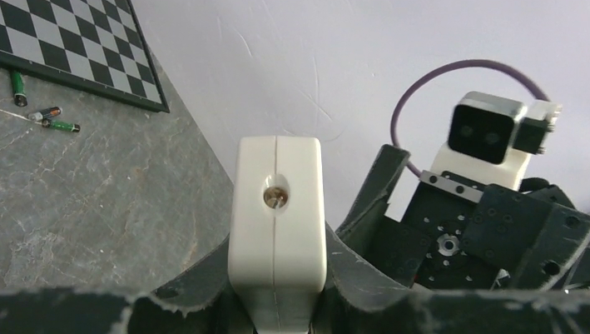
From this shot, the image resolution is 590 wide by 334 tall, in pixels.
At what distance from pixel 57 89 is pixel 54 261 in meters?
0.22

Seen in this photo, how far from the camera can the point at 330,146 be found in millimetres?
787

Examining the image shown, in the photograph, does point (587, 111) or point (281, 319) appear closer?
point (281, 319)

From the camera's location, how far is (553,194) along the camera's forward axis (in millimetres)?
291

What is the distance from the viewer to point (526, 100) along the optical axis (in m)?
0.71

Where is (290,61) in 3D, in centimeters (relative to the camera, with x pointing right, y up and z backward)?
(-1.1, 21.3, -72.9)

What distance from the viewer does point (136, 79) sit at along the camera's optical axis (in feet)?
1.88

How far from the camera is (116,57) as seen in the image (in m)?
0.55

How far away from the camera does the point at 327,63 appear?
0.72 meters

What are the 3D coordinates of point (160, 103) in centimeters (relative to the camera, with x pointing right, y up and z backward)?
(-23.1, 10.8, -61.2)

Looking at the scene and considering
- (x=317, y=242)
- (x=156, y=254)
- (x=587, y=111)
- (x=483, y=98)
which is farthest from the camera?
(x=587, y=111)

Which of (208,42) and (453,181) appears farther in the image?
(208,42)

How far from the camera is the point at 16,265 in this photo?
312 millimetres

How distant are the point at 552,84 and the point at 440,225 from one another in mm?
609

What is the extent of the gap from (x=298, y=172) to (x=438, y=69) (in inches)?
27.91

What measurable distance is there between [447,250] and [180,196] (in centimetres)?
44.6

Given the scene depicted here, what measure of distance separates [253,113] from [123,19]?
29.6cm

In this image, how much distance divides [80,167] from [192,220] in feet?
0.69

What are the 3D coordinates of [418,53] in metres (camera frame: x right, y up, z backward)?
(0.237, 0.218, -0.701)

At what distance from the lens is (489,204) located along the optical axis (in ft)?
0.80

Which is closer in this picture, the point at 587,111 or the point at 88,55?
the point at 88,55

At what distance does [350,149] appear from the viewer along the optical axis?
2.579 feet

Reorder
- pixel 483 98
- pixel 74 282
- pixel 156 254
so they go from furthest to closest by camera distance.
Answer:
1. pixel 156 254
2. pixel 74 282
3. pixel 483 98
